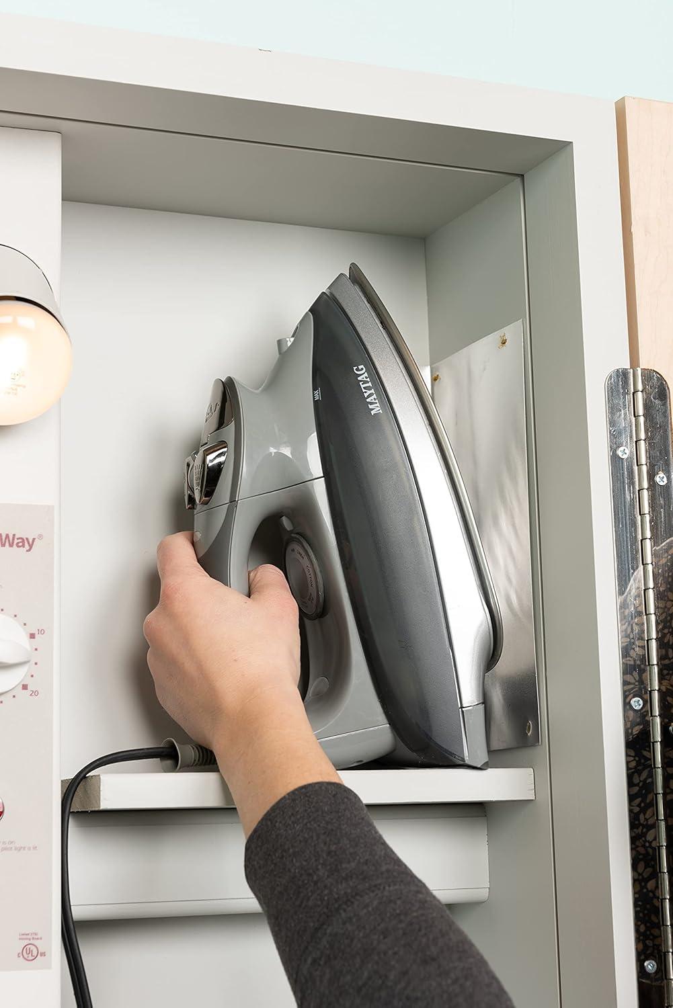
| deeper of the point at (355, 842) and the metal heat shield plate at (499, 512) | The metal heat shield plate at (499, 512) |
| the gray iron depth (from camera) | 93 centimetres |
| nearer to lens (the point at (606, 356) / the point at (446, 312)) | The point at (606, 356) |
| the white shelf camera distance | 89 centimetres |
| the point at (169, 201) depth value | 102 centimetres |
